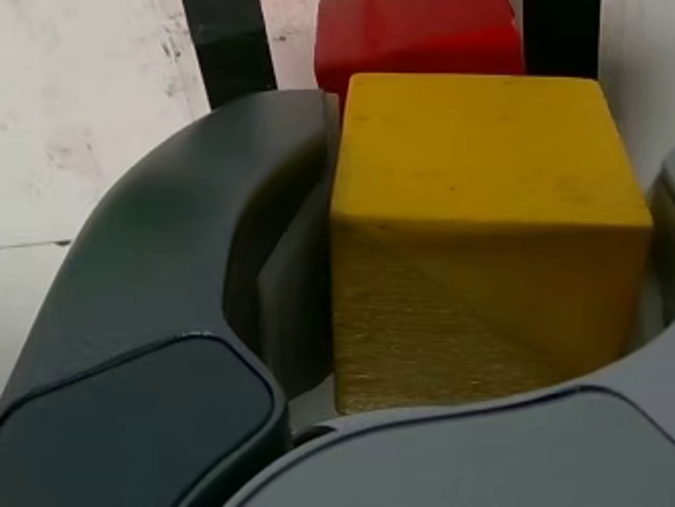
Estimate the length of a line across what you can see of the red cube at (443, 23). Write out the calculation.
Actual size ≈ 3.8 cm
Edge pixels: (314, 42), (513, 13)
Size in the image = sqrt((513 - 314)^2 + (42 - 13)^2) = 201 px
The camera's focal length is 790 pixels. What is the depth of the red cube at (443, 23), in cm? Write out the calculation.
Distance = focal length * actual size / size in the image = 790 * 3.8 / 201 = 14.9 cm
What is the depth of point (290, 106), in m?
0.111
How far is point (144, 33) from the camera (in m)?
0.186
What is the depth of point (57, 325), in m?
0.078
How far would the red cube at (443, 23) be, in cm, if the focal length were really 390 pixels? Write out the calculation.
Distance = focal length * actual size / size in the image = 390 * 3.8 / 201 = 7.4 cm
